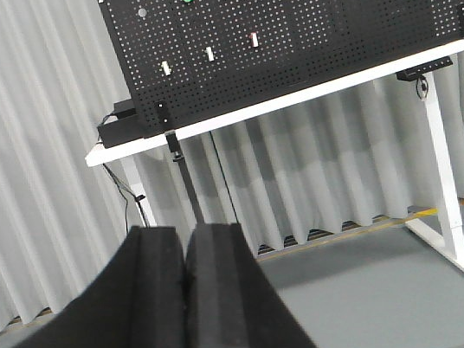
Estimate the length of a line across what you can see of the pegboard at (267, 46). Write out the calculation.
Real size ≈ 88.5 cm
Endpoints: (114, 46), (435, 46)
Size in the image = 435 − 114 = 321 px
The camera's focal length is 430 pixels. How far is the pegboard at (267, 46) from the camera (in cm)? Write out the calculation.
Depth = focal length × real size ÷ size in the image = 430 × 88.5 ÷ 321 = 118.6 cm
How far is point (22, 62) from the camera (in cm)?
187.8
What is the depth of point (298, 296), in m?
1.713
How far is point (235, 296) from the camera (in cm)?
8.5
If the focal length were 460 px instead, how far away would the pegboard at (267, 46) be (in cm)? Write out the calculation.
Depth = focal length × real size ÷ size in the image = 460 × 88.5 ÷ 321 = 126.8 cm
